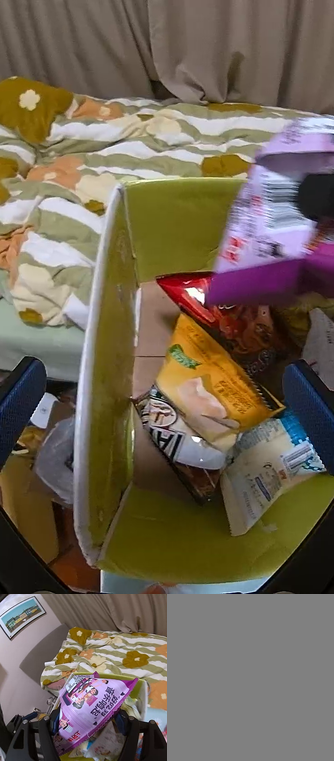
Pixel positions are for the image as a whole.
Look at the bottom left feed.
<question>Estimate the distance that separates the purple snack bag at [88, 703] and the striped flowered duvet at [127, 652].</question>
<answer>76.4 cm.</answer>
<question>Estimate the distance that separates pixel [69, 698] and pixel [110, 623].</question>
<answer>129.0 cm.</answer>
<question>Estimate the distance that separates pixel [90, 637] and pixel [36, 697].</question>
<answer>120.1 cm.</answer>
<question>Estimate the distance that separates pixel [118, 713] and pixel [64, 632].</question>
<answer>148.1 cm.</answer>
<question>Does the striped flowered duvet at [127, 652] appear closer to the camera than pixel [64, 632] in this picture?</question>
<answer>Yes.</answer>
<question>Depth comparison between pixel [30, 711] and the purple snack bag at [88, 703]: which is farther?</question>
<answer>Pixel [30, 711].</answer>
